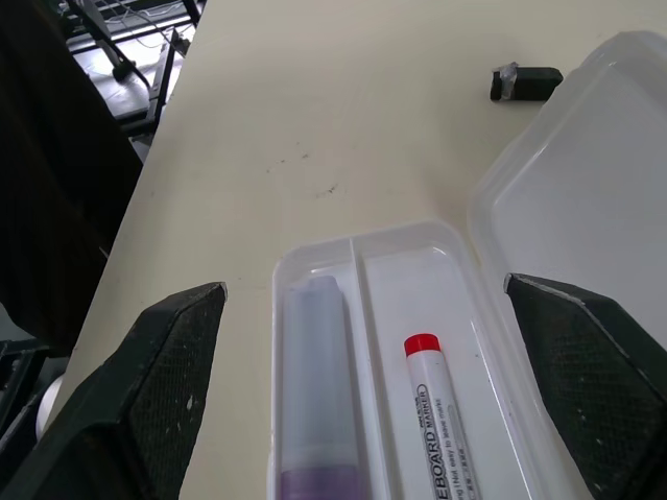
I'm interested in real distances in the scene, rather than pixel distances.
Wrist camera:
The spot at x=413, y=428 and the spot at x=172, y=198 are 0.20 metres apart.
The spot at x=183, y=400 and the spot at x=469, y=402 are 0.11 metres apart.
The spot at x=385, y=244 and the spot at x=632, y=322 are 0.13 metres apart.
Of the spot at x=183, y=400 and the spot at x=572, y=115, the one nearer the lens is the spot at x=183, y=400.
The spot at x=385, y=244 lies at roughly 0.20 metres from the camera.
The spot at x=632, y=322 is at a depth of 0.07 metres.
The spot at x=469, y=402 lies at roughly 0.14 metres from the camera.
